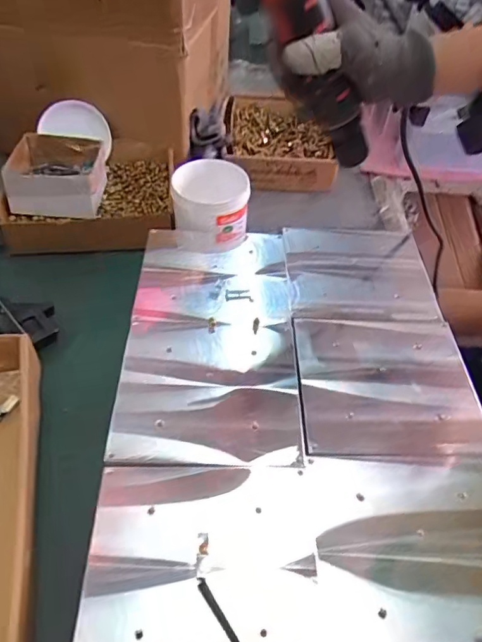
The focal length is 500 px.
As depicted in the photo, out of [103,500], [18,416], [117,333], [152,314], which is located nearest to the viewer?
[103,500]

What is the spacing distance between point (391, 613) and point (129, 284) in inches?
17.49

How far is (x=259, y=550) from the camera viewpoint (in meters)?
0.358

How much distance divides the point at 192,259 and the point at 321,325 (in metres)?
0.173

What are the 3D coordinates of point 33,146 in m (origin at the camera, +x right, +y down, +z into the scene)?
(-0.281, -0.236, 0.679)

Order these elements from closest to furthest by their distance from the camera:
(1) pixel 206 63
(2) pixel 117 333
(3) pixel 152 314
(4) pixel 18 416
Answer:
(4) pixel 18 416, (3) pixel 152 314, (2) pixel 117 333, (1) pixel 206 63

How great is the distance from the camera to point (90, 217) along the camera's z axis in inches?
25.53

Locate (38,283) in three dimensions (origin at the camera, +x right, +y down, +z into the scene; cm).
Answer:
(-23.8, -4.4, 59.1)

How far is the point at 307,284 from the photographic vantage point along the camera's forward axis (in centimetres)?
54.0

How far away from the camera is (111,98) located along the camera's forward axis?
0.770 metres

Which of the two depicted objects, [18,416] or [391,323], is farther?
[391,323]

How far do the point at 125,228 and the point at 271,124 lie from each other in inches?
14.57

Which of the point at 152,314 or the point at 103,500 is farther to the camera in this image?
the point at 152,314

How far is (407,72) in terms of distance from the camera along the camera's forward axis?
381 millimetres

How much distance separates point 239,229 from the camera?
614 mm

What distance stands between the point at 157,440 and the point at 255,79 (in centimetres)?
94.3

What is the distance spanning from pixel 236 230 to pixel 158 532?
36.4 centimetres

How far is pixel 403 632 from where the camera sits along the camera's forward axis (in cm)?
32.8

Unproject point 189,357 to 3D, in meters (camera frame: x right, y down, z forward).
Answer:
(-0.050, 0.035, 0.486)

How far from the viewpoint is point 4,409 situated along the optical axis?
448 mm

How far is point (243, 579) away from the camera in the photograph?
0.345 metres

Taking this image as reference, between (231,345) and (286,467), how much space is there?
140 mm

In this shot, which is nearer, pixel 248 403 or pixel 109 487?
pixel 109 487
